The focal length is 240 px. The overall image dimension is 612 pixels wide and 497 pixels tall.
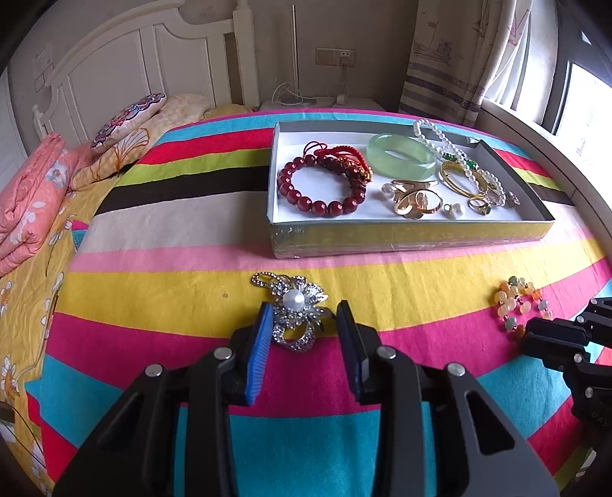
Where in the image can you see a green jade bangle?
(400, 155)

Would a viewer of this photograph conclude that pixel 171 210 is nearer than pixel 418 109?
Yes

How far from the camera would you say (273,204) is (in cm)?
14.2

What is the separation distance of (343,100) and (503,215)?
0.84 metres

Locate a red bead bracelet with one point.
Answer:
(321, 187)

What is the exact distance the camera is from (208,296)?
0.452 ft

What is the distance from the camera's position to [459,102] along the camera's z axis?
0.56 m

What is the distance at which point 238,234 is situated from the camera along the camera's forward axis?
0.557 ft

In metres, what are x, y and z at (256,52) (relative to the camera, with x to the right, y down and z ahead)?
(-0.208, -0.847, 0.722)

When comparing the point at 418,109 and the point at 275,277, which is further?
the point at 418,109

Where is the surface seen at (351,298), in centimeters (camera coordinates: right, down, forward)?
(2.7, 2.7, 13.6)

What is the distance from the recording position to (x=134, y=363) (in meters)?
0.11

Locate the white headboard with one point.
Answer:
[126, 57]

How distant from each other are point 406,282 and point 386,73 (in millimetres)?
1130

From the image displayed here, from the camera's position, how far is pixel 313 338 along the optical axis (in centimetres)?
11.9

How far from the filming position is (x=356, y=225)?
131mm

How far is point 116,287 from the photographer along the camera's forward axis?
0.14 meters

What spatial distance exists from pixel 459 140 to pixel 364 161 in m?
0.19

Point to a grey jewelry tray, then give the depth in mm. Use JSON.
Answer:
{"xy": [402, 237], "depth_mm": 142}

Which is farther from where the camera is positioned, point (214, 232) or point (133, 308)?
point (214, 232)

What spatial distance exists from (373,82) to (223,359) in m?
1.19
